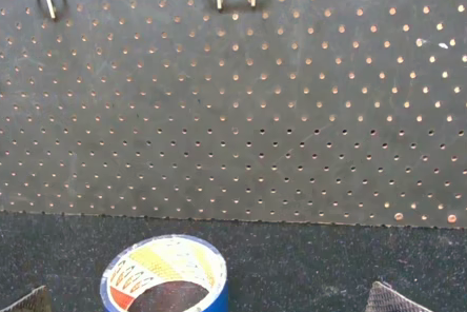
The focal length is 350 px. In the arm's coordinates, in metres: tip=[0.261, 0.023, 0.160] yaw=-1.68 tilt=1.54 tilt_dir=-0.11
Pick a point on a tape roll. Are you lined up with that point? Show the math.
Tape roll: pixel (163, 290)
Where the gripper would land, going straight down: below the picture
Gap right in the picture: about -0.049 m
Gap up in the picture: about 0.144 m
Picture right, in the arm's axes = (cos(yaw), sin(yaw)) = (cos(-1.68), sin(-1.68)) = (-0.109, -0.994)
Picture up, in the arm's axes = (-sin(yaw), cos(yaw)) = (0.994, -0.109)
Move = gap right * picture right + gap up * picture up = -0.049 * (-0.109, -0.994) + 0.144 * (0.994, -0.109) = (0.148, 0.033) m
Goal = tip + move = (0.261, 0.023) + (0.148, 0.033) = (0.409, 0.056) m
Distance to move = sqrt(0.148^2 + 0.033^2) = 0.152 m
Lined up (within 0.02 m)? 0.152 >= 0.02, so no
